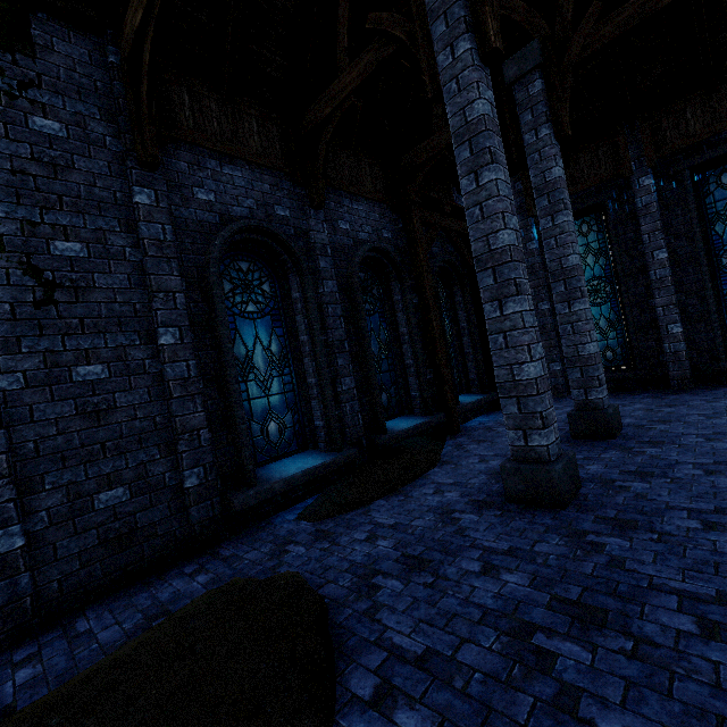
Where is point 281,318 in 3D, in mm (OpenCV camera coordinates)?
(-1544, -841, 6816)

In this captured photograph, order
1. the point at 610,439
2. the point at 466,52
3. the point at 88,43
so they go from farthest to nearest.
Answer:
the point at 610,439 > the point at 88,43 > the point at 466,52

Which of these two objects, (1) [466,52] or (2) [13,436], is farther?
(1) [466,52]

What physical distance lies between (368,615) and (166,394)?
144 inches

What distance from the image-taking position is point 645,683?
80.4 inches

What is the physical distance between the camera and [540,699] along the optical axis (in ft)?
6.76

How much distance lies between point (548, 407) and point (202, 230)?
216 inches

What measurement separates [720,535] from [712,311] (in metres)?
8.38

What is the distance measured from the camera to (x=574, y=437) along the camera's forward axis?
6.80 metres

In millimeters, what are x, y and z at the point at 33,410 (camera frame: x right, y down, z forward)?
(-3562, 509, 3924)

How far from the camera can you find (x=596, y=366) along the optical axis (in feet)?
21.4

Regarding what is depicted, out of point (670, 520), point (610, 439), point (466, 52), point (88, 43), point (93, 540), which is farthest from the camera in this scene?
point (610, 439)

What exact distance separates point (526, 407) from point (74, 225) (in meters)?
5.92

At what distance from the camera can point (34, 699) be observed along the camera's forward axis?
2773 millimetres

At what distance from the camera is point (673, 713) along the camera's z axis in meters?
1.86

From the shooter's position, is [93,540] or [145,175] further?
[145,175]

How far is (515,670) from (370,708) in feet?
3.02

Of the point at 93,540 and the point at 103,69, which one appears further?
the point at 103,69

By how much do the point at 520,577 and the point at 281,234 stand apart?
582 cm

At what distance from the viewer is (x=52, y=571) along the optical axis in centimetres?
386

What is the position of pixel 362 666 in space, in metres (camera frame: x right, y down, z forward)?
(0.00, 2.10, 2.52)

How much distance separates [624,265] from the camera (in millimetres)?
10133

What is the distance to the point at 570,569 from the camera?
3129 millimetres
